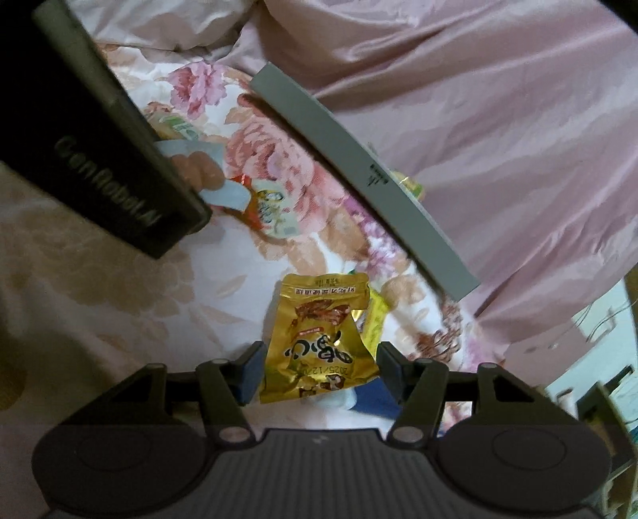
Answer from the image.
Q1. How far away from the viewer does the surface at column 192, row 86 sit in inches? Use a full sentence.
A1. From the look of it, the surface at column 192, row 86 is 10.8 in from the camera.

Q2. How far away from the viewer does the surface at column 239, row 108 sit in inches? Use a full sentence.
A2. From the look of it, the surface at column 239, row 108 is 11.3 in from the camera.

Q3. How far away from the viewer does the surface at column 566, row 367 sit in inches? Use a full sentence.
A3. From the look of it, the surface at column 566, row 367 is 26.4 in from the camera.

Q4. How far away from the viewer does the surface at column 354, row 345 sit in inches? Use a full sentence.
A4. From the look of it, the surface at column 354, row 345 is 5.5 in from the camera.

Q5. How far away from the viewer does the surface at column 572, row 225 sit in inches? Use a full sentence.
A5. From the look of it, the surface at column 572, row 225 is 21.1 in from the camera.

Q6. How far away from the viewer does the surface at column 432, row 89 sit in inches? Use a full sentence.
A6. From the look of it, the surface at column 432, row 89 is 19.9 in from the camera.

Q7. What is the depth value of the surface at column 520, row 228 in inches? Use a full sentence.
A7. The distance between the camera and the surface at column 520, row 228 comes out to 21.3 in.

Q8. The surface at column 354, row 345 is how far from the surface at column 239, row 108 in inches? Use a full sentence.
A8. The actual distance between the surface at column 239, row 108 and the surface at column 354, row 345 is close to 11.3 in.

